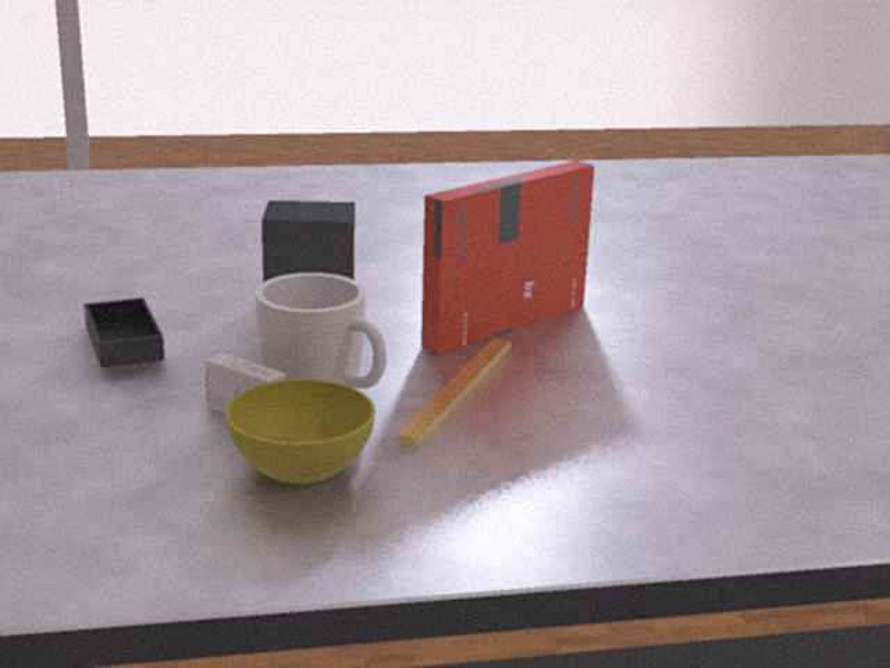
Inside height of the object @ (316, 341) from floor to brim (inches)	2.8in
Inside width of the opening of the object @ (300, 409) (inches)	3.7in
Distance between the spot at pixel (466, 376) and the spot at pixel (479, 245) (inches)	4.5in
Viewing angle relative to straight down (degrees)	67°
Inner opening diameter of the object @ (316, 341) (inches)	2.8in
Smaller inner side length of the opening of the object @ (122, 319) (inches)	1.8in
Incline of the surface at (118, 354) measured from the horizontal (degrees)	90°
